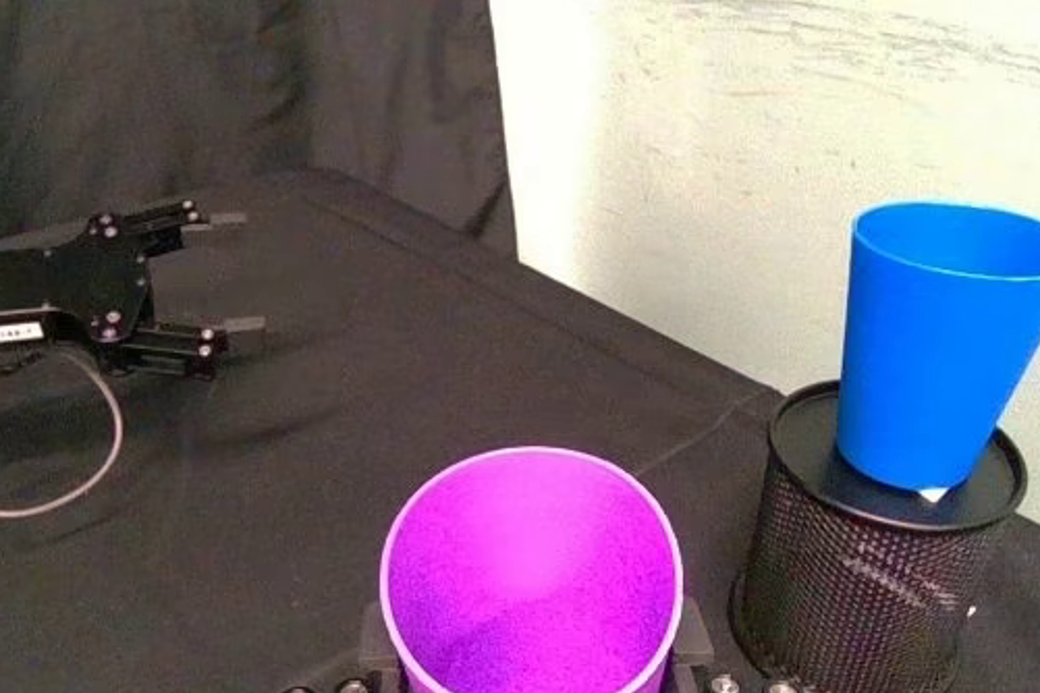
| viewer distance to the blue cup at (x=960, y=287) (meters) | 0.227 |
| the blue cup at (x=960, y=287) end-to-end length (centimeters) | 9.4 |
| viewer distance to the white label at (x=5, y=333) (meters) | 0.372 |
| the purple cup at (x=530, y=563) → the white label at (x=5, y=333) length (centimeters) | 30.5 |
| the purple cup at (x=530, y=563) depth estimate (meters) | 0.175 |
